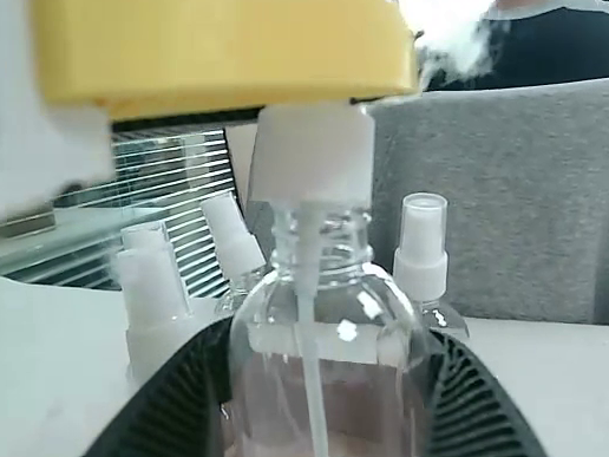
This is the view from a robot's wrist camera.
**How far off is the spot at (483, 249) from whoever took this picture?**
51.3 centimetres

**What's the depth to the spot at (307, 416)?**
11.2 centimetres

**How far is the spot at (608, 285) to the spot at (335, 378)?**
48.3 centimetres

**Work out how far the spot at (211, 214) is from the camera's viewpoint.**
28.7 centimetres

